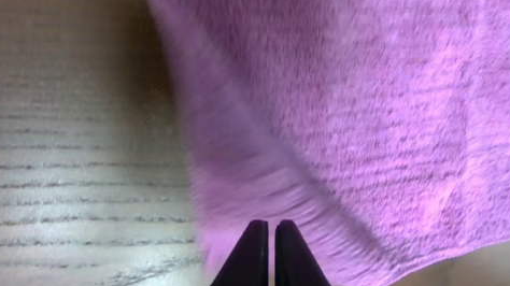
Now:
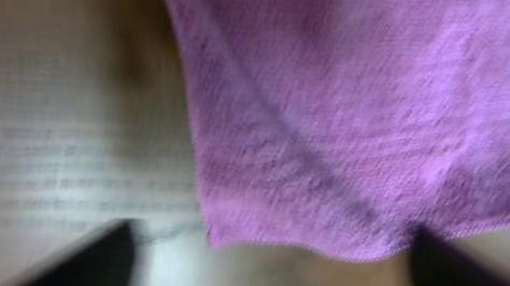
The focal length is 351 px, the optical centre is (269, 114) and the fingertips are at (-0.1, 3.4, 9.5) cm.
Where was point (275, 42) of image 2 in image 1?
[267, 67]
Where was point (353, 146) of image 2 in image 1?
[348, 174]
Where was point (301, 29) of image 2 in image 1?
[293, 54]
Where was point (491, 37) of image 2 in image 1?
[485, 61]
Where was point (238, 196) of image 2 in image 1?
[238, 225]
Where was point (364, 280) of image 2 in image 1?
out of view
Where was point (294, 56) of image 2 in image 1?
[287, 80]
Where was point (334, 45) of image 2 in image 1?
[327, 69]
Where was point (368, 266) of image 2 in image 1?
out of view
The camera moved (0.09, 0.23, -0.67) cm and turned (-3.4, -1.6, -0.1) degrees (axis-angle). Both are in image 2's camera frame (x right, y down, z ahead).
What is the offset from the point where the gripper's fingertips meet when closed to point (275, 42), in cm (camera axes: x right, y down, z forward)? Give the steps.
Same point in image 1: (267, 67)
Lens distortion: small
Corrected for the turn = (267, 67) rotated by (3.4, 1.6, 0.1) degrees = (277, 46)
Disparity in y = 46 − 42 = 4 px, too small to triangulate
Estimated depth ≈ 15.1 cm
Right of the camera = (x − centre x) × depth / focal length = (275 − 269) × 15.1 / 351 = 0.3 cm
Down from the camera = (y − centre y) × depth / focal length = (42 − 114) × 15.1 / 351 = -3.1 cm
From the fingertips = (right, down, depth) − fingertips = (0.3, -3.1, 15.1) − (-0.1, 3.4, 9.5) = (0.4, -6.5, 5.6) cm
Is that point where the fingertips would close? no
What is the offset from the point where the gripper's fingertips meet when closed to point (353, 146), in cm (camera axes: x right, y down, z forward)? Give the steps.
Same point in image 1: (348, 174)
Lens distortion: small
Corrected for the turn = (348, 174) rotated by (3.4, 1.6, 0.1) degrees = (358, 153)
Disparity in y = 153 − 146 = 7 px, too small to triangulate
Estimated depth ≈ 17.4 cm
Right of the camera = (x − centre x) × depth / focal length = (353 − 269) × 17.4 / 351 = 4.2 cm
Down from the camera = (y − centre y) × depth / focal length = (146 − 114) × 17.4 / 351 = 1.6 cm
From the fingertips = (right, down, depth) − fingertips = (4.2, 1.6, 17.4) − (-0.1, 3.4, 9.5) = (4.3, -1.8, 7.9) cm
Is that point where the fingertips would close? no
